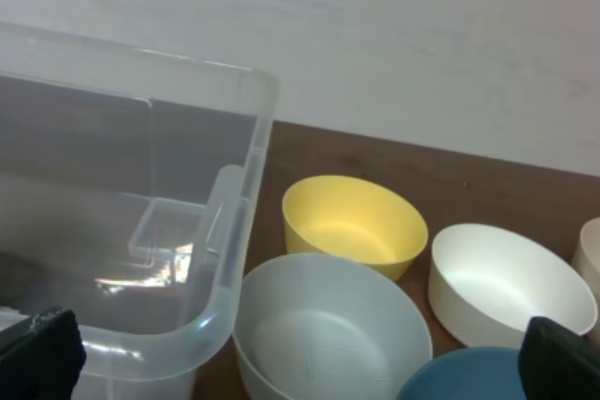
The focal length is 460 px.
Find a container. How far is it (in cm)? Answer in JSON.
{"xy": [504, 282], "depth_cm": 38.4}
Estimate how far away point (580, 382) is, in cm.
7.5
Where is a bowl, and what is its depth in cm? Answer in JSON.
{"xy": [334, 346], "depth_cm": 30.3}
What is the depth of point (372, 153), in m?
0.56
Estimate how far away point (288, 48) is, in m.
0.55
